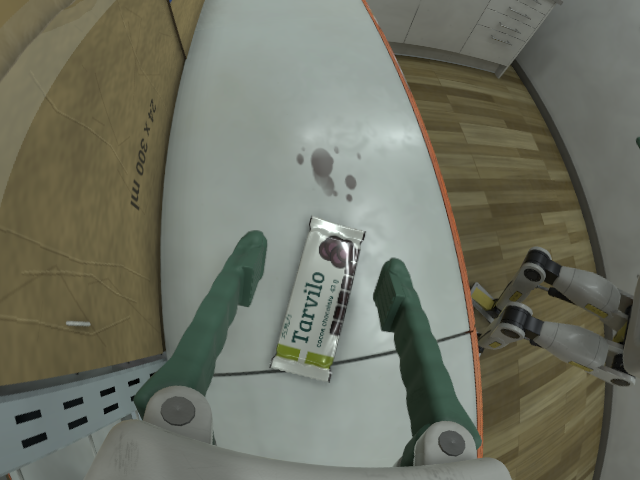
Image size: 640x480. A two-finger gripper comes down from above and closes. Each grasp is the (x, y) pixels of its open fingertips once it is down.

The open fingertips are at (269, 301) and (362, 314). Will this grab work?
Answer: Yes

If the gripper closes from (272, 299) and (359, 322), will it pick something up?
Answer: Yes

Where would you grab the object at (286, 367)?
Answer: [[278, 287], [359, 308]]

